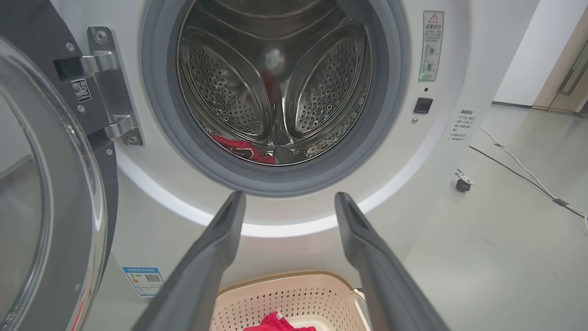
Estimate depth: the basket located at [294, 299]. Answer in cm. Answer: ~45.0 cm
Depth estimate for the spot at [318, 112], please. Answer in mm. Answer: ~346 mm
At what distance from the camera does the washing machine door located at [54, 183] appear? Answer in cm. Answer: ~17.3 cm
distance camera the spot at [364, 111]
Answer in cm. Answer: ~31.7 cm
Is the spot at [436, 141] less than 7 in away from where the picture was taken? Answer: No
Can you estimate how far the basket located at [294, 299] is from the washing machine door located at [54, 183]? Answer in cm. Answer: ~41.6 cm
